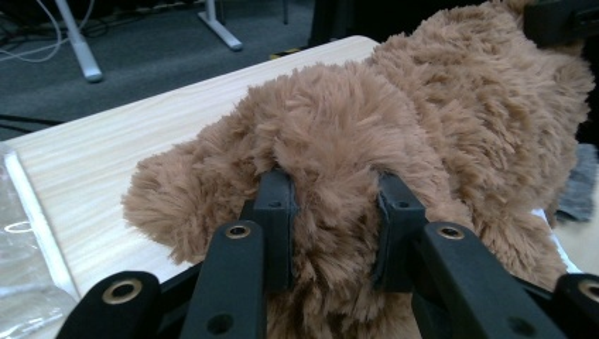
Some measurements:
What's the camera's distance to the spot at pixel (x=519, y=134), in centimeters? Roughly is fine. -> about 14 cm
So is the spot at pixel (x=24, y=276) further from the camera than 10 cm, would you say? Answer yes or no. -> yes
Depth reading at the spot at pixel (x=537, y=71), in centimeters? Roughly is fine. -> about 16 cm
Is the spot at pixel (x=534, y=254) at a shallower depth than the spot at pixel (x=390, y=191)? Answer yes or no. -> no
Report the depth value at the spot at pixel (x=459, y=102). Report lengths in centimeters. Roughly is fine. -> about 14 cm
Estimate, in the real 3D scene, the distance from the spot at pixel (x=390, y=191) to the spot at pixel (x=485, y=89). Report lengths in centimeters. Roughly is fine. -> about 9 cm
